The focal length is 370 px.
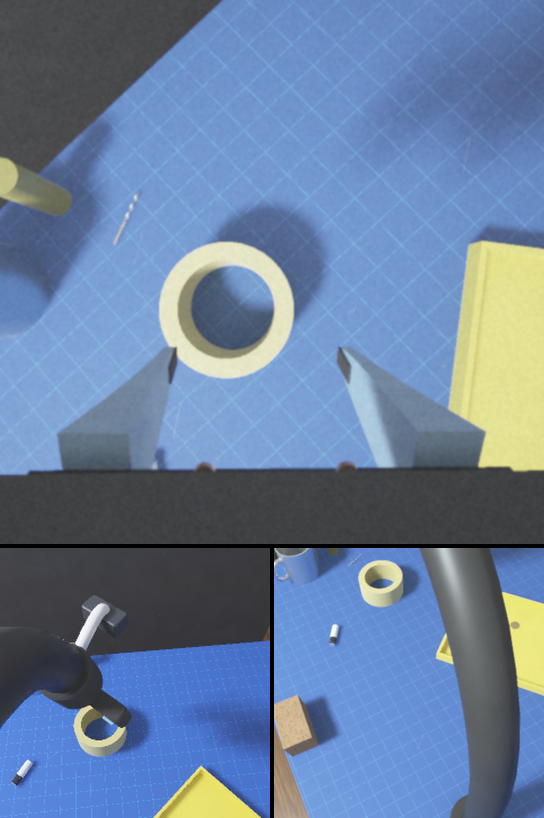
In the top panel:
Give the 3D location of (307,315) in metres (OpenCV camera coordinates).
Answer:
(0.029, 0.039, 0.329)

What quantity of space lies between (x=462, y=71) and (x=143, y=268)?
0.336 meters

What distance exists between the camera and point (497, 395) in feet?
1.058

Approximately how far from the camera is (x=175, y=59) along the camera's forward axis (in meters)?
0.344

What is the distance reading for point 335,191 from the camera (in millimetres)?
336

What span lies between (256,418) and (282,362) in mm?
55

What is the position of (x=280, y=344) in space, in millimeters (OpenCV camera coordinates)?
(6, 55, 280)

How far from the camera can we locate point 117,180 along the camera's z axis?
0.337 metres

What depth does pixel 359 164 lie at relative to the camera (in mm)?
338

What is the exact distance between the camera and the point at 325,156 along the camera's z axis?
338mm

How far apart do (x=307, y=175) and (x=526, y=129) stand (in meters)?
0.192

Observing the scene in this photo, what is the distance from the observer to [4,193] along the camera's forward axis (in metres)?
0.261

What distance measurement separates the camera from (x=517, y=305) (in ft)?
1.073

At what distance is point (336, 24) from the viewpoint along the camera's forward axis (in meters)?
0.346

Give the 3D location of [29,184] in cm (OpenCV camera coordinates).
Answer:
(-19.0, -6.9, 27.6)
